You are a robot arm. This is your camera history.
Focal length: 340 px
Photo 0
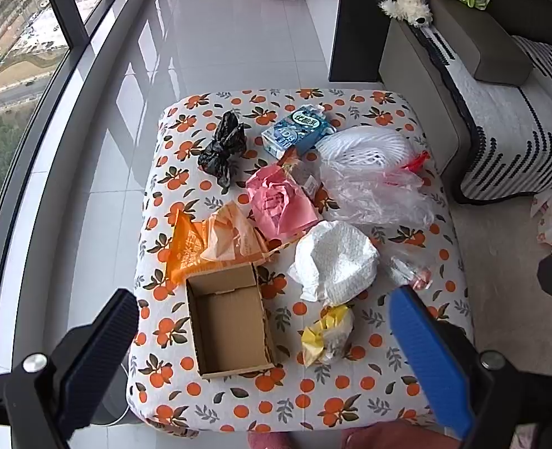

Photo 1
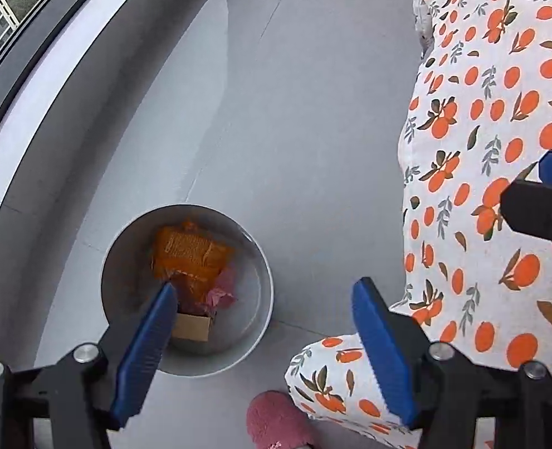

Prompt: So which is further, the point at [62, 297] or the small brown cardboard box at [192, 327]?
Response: the point at [62, 297]

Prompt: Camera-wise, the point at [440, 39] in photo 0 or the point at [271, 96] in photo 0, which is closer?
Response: the point at [271, 96] in photo 0

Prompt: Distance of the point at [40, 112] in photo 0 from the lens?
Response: 124.3 cm

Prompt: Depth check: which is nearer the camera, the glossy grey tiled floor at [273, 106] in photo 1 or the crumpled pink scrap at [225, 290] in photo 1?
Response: the crumpled pink scrap

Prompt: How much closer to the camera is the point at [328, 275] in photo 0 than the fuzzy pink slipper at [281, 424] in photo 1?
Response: 12.9 cm

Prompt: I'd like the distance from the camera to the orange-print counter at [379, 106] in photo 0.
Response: 66.4 cm

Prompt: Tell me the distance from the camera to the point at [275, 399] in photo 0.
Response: 42.5 cm

